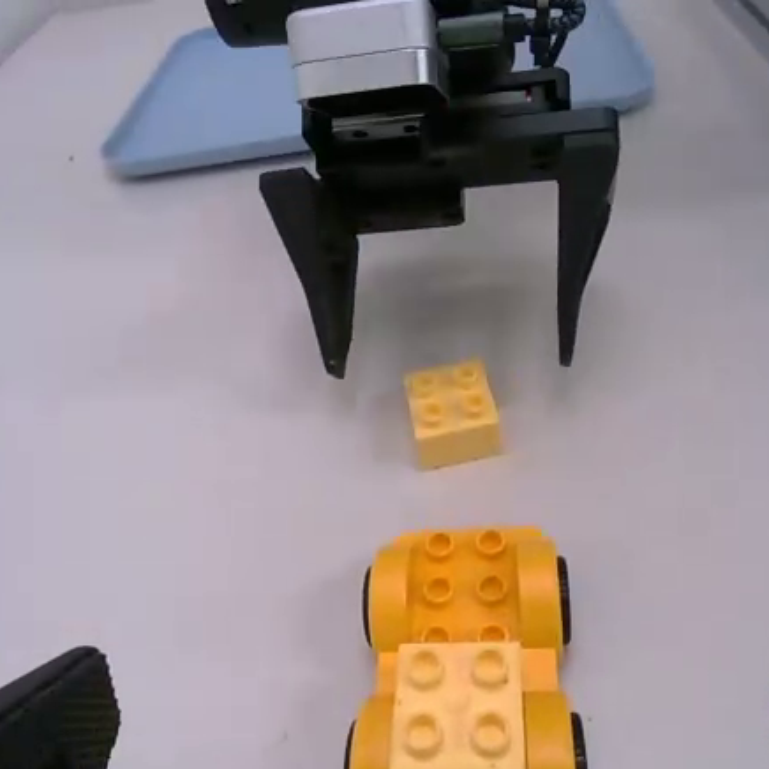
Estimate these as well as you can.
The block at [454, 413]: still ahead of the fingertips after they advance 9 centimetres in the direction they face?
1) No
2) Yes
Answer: 2
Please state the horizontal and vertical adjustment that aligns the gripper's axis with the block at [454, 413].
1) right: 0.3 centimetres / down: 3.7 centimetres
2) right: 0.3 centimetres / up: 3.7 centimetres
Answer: 1
